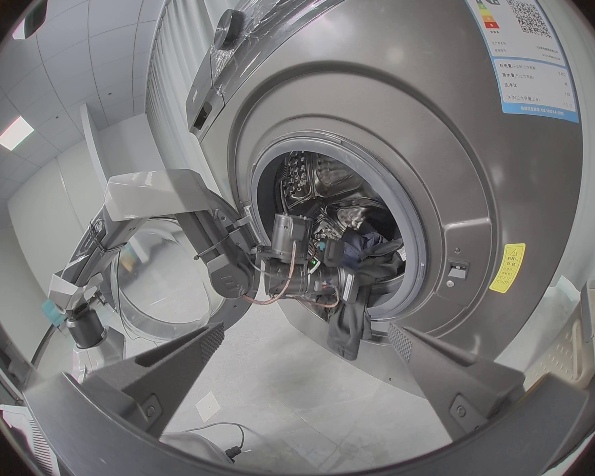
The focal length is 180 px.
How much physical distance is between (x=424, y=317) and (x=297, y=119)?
11.61 inches

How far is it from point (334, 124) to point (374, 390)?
62.3cm

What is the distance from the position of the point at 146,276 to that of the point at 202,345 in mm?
421

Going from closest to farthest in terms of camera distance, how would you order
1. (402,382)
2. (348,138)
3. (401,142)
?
(401,142), (348,138), (402,382)

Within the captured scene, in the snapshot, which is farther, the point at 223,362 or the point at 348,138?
the point at 223,362

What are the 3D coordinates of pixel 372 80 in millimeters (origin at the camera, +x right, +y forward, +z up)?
(58, 102, 123)

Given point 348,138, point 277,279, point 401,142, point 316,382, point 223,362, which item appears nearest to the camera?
point 401,142

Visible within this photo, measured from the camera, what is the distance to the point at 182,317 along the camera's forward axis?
16.39 inches

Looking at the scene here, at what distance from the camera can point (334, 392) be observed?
1.364 ft

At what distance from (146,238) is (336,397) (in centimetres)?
65.0

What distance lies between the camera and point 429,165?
0.371 feet

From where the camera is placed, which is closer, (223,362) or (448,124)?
(448,124)

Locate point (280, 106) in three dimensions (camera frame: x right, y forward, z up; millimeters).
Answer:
(-20, 178, 156)

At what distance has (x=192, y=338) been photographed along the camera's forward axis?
0.238 ft

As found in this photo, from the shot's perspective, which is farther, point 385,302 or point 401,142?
point 385,302

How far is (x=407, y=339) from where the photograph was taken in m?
0.07

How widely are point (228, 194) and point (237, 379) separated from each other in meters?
0.65

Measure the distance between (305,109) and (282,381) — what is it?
706 millimetres

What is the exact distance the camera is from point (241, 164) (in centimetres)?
30.8

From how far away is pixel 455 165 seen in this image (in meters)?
0.10

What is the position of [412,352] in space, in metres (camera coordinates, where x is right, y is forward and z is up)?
(0.058, 0.070, -0.058)

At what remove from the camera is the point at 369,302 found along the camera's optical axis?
0.943 feet

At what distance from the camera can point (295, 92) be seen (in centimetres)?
15.5
